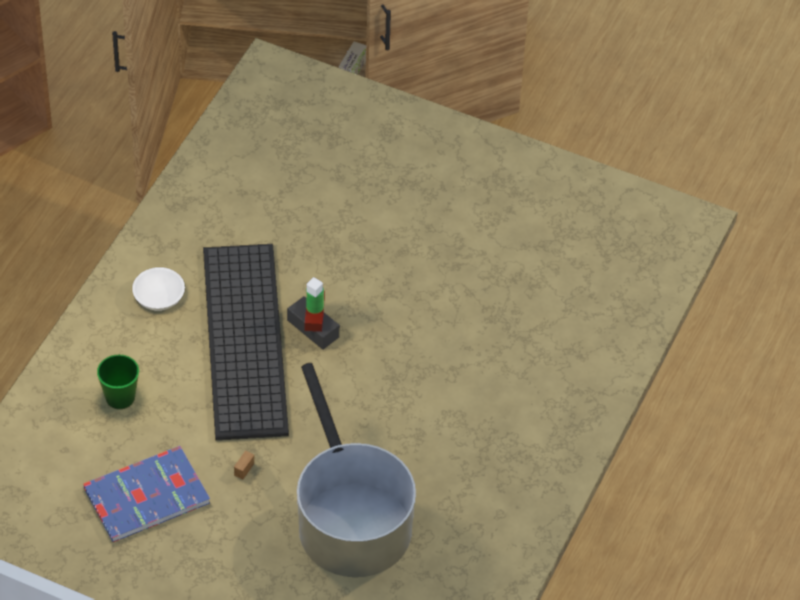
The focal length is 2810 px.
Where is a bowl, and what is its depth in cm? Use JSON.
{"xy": [158, 288], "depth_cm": 513.9}
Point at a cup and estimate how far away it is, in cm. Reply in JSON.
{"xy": [118, 380], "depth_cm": 498.9}
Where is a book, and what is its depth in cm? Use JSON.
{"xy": [146, 493], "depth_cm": 484.3}
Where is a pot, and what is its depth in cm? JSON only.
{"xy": [353, 501], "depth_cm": 485.6}
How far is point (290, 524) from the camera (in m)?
4.828
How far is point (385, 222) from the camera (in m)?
5.257
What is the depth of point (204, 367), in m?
5.034
